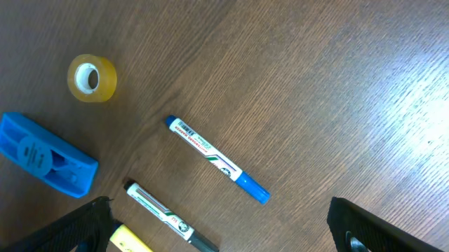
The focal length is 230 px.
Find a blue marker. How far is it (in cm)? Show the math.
Position in the image: (179, 128)
Opposite edges: (167, 117), (267, 199)
Size in pixels = √((267 − 167)² + (199 − 117)²) = 129 px
Real size ≈ 14.1 cm
Depth = focal length × real size ÷ size in pixels = 230 × 14.1 ÷ 129 = 25.1 cm
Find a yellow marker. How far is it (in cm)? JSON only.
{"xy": [125, 240], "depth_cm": 28.7}
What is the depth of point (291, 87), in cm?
23.3
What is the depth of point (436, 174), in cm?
21.3
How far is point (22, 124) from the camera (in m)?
0.29
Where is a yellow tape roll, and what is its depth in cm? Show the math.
Position in the image: (91, 75)
Opposite edges: (67, 78), (116, 78)
Size in pixels = 116 − 67 = 49 px
Real size ≈ 5.8 cm
Depth = focal length × real size ÷ size in pixels = 230 × 5.8 ÷ 49 = 27.2 cm
